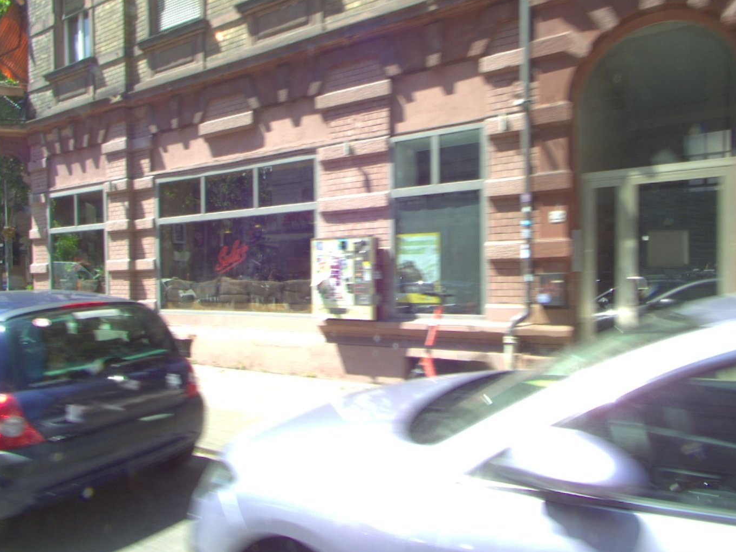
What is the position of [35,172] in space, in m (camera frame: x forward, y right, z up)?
(11.20, -7.07, 2.12)

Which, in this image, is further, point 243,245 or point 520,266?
point 243,245

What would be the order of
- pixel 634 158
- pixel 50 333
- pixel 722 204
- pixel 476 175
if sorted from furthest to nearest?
pixel 634 158 → pixel 476 175 → pixel 722 204 → pixel 50 333

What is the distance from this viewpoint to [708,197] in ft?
16.5

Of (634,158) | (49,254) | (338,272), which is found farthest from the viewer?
(634,158)

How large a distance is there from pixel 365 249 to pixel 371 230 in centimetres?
26

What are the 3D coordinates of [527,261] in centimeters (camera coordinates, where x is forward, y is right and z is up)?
(583, 175, 15)

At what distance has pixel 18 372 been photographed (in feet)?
10.7

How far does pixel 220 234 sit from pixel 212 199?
124 centimetres

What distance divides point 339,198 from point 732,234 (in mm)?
4460

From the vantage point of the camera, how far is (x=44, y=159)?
11.0 m

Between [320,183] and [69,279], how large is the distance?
21.9 ft

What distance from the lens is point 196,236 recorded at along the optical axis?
55.4ft

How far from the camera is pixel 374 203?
701cm

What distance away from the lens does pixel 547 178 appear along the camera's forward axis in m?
6.08

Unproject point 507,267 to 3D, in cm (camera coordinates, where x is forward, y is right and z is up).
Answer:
(607, 159, 9)

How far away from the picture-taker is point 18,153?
38.1ft

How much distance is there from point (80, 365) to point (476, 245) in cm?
431

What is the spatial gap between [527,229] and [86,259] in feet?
31.4

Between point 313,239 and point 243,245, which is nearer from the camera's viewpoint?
point 313,239

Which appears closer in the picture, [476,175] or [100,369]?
[100,369]

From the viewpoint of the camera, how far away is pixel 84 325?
371 centimetres

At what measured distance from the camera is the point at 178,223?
356 inches
